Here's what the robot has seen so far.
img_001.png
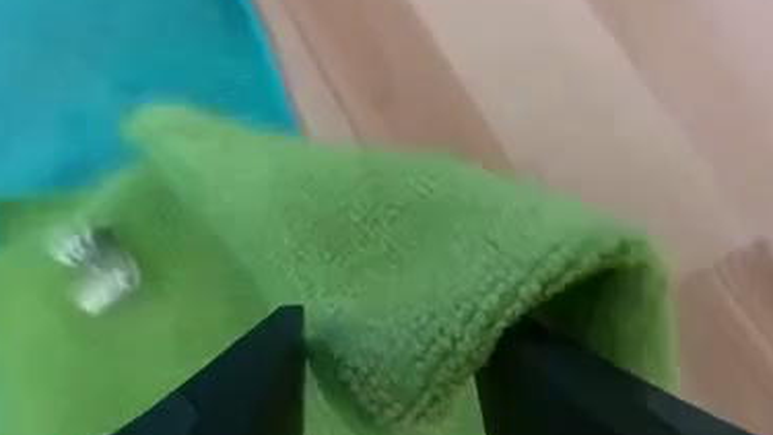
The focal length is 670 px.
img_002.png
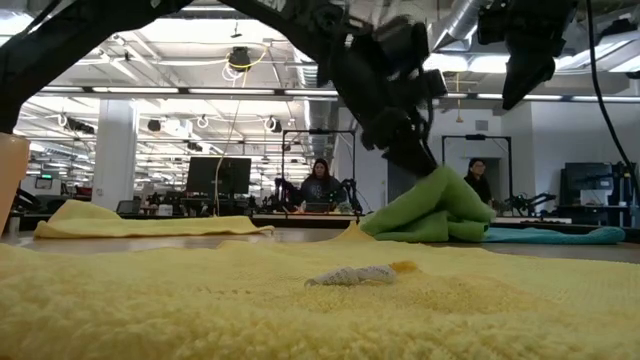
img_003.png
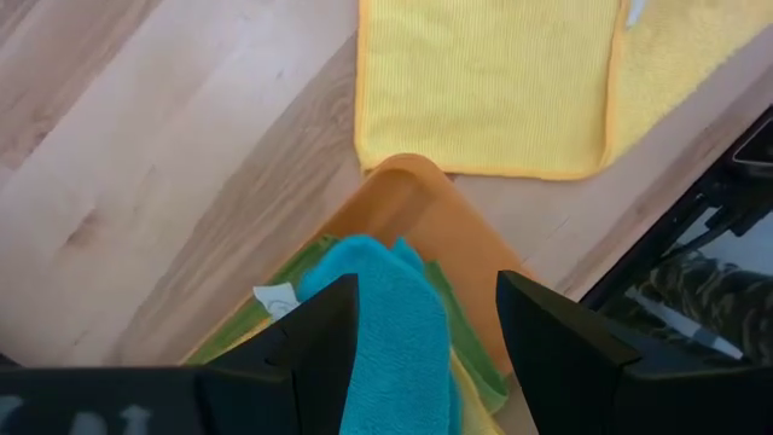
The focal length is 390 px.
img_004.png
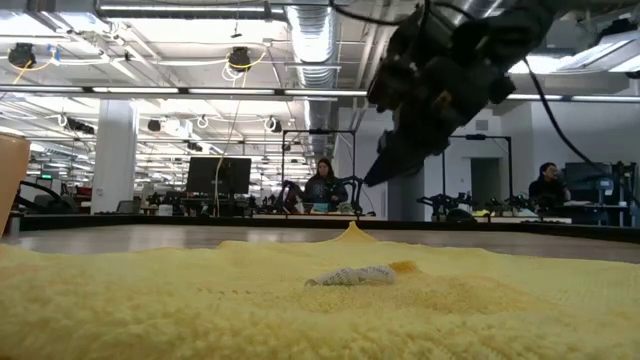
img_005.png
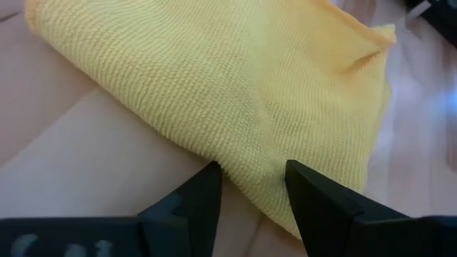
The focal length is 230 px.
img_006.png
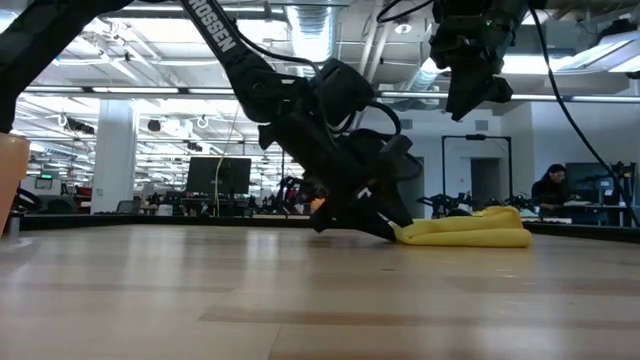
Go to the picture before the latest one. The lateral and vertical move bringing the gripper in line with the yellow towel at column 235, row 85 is 1 centimetre to the left and 4 centimetres up.
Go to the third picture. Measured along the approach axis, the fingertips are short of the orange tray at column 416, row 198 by 14 centimetres.
